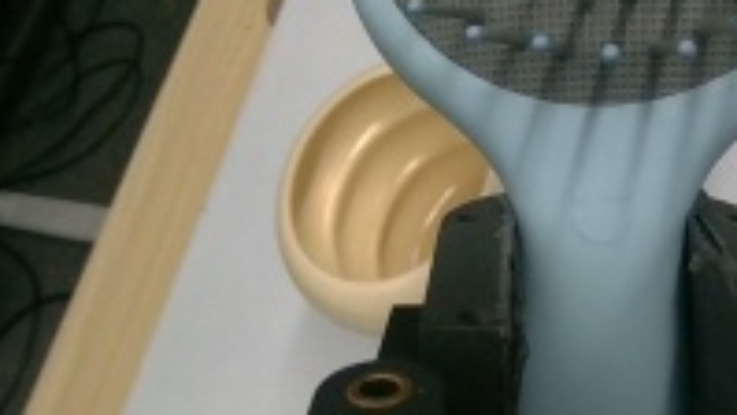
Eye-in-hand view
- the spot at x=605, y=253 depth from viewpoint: 3.5 in
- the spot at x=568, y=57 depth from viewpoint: 3.5 in
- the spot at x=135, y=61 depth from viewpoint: 69.8 in
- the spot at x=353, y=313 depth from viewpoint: 10.5 in
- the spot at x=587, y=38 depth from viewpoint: 3.5 in
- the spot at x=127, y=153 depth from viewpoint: 65.5 in
